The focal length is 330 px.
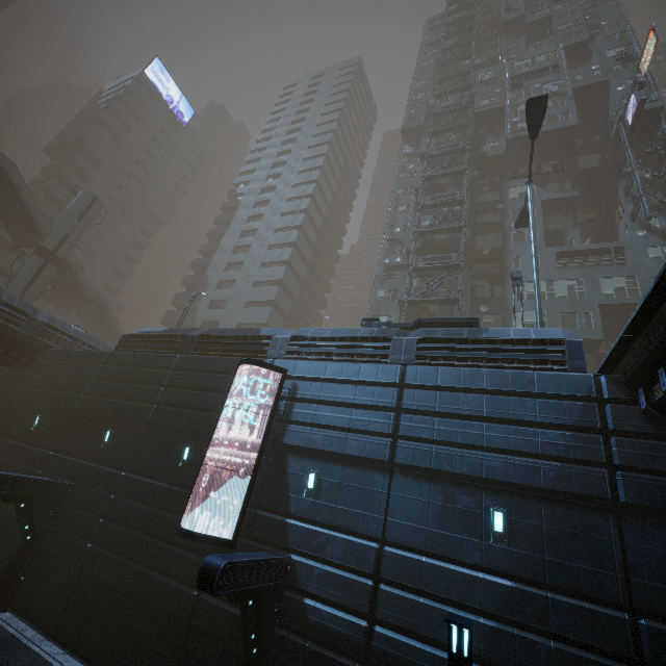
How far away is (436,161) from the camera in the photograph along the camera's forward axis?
39969mm

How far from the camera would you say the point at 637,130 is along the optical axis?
2891 cm

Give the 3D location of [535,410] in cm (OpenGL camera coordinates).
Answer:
(630, -241, -1036)

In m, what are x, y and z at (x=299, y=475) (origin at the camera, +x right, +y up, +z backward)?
(-1.25, -5.25, -12.30)

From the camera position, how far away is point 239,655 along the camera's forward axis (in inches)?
400

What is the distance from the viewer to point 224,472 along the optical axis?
1348cm

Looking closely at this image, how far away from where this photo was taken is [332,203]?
52.3m

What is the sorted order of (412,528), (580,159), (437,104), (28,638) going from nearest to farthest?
(412,528), (28,638), (580,159), (437,104)

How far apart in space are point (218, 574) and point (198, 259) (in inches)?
1841

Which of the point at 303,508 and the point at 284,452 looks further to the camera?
the point at 284,452

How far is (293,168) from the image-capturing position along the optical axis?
169 ft

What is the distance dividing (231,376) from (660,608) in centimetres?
1529

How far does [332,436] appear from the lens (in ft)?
40.5

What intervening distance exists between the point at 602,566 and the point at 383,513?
5610 mm

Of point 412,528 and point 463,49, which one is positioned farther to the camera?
point 463,49

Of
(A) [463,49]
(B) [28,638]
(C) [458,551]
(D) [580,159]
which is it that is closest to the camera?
(C) [458,551]

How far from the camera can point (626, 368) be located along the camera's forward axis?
10016 mm

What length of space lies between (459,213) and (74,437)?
34.7m

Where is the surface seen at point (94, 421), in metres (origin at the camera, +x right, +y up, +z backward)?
(-12.82, -4.78, -17.88)

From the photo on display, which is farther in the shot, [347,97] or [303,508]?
[347,97]

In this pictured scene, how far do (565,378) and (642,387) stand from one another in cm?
178

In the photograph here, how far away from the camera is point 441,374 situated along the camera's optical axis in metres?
12.0

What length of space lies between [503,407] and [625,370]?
139 inches
